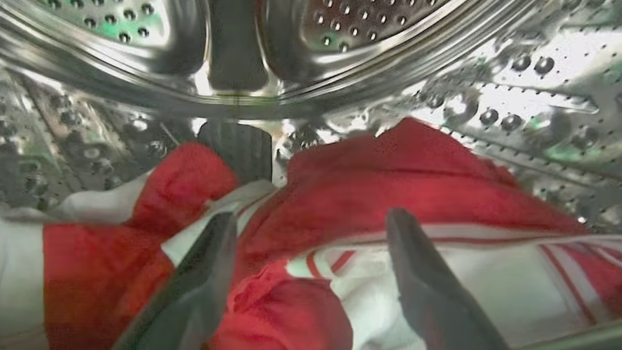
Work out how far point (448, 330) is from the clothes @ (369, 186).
Straight line: 0.105 m.
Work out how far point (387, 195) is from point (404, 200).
Straight line: 0.008 m.
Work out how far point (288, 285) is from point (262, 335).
Straight line: 0.023 m.
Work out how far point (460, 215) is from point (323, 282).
Straight line: 0.067 m.
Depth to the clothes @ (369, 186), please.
It's roughly 0.171 m from the lens.
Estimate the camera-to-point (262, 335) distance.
That's 0.154 m.
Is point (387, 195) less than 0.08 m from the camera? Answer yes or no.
No
